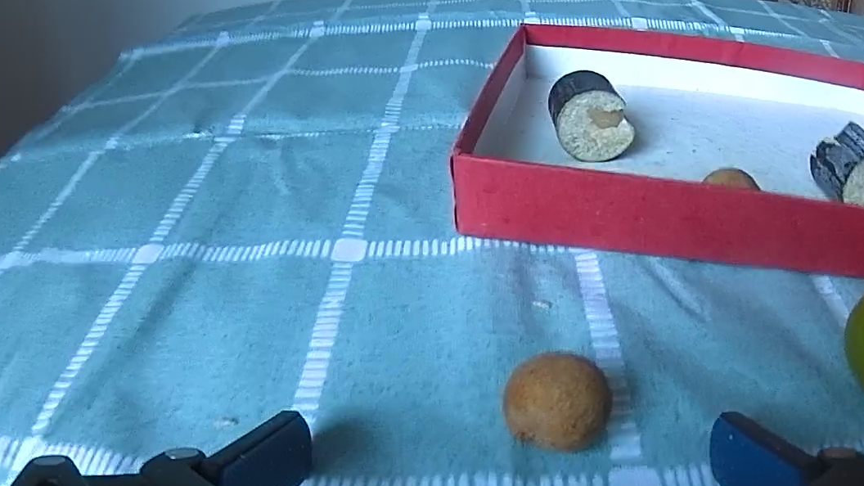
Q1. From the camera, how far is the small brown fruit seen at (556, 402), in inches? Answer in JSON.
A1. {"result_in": 5.7}

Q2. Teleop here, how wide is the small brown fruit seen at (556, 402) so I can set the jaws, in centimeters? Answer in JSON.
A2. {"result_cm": 2.8}

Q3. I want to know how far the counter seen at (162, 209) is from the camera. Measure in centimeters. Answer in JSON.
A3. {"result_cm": 25.2}

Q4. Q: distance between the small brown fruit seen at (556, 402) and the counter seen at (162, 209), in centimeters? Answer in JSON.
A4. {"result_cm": 21.4}

